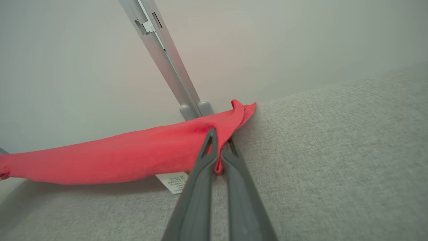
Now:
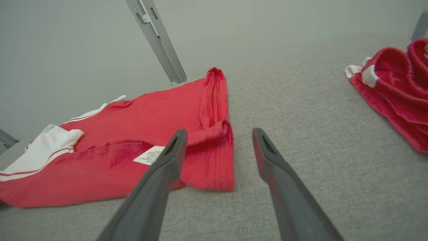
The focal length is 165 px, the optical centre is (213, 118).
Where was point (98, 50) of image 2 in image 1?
[92, 67]
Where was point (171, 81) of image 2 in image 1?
[180, 104]
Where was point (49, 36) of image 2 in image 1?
[36, 51]
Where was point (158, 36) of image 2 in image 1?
[164, 49]
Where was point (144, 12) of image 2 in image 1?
[146, 19]
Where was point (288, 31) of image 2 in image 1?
[342, 41]
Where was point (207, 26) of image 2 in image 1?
[228, 36]
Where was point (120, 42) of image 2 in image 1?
[117, 57]
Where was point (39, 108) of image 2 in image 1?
[35, 128]
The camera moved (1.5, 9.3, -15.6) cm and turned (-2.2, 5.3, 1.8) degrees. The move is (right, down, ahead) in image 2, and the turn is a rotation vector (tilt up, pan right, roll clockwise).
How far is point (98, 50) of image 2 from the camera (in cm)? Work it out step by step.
Same point in image 1: (92, 67)
Lens distortion: small
Without the rotation = (92, 67) rotated by (2.2, -5.3, -1.8) degrees = (63, 60)
Disparity in x = 63 - 98 = -35 px
Pixels from centre = 63 - 213 = -150 px
Depth = (focal length * move right - pixels from centre * move ahead) / disparity = (165 * 1.5 - (-150) * (-15.6)) / (-35) = (247.5 - 2340) / (-35) = -2092.5 / (-35) = 59.8 cm
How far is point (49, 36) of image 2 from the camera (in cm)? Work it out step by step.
Same point in image 1: (36, 51)
Lens distortion: too large to triangulate
Depth ~ 55.7 cm
